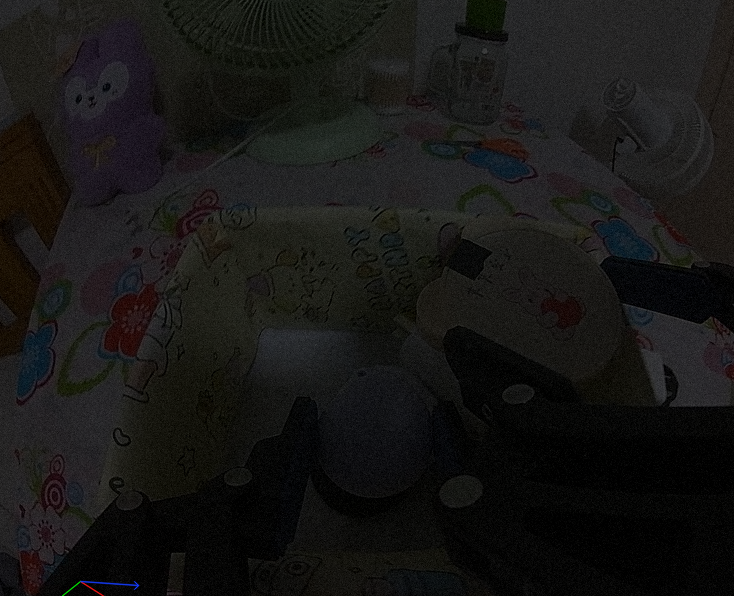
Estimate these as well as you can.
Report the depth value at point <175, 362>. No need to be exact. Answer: About 131 millimetres
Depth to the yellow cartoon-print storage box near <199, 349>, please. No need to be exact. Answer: About 150 millimetres
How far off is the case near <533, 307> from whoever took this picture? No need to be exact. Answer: About 125 millimetres
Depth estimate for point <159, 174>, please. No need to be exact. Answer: About 374 millimetres
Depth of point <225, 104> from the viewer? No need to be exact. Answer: About 440 millimetres
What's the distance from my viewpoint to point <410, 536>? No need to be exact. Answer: About 155 millimetres
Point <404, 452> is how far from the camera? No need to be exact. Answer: About 104 millimetres
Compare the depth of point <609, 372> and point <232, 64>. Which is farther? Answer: Point <232, 64>
